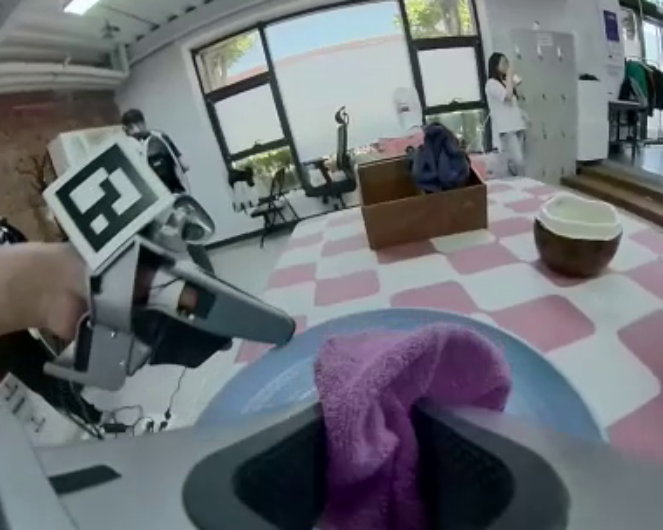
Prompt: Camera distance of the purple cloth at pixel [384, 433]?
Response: 0.08 metres.

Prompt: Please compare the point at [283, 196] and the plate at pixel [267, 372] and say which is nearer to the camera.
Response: The plate at pixel [267, 372].

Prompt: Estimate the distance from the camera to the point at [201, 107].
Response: 2.88 metres.

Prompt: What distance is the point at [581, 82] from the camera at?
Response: 1.84 metres.

